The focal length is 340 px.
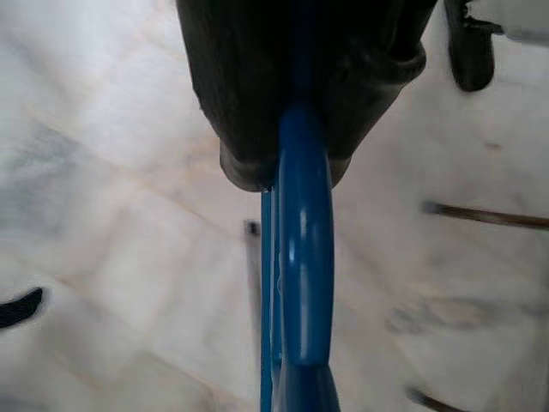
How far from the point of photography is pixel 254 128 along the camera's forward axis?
0.065m

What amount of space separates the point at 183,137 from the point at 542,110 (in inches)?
26.83

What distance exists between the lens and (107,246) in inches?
24.73

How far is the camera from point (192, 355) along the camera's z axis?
658 millimetres

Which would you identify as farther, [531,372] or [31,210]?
[531,372]

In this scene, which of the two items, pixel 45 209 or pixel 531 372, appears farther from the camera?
pixel 531 372

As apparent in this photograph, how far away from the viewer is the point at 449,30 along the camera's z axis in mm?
599

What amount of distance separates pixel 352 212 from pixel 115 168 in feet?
1.464

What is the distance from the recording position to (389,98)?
0.067 metres

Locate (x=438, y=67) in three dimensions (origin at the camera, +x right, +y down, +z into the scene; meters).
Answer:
(0.301, -0.267, 0.615)

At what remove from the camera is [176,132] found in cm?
61.0

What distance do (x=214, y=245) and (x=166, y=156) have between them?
0.610 feet

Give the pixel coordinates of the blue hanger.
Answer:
(304, 282)

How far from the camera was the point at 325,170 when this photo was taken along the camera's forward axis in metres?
0.062

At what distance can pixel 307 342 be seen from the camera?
6.1 centimetres

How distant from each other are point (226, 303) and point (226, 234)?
134 mm

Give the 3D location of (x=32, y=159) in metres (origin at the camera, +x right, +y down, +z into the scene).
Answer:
(-0.445, -0.096, 0.607)
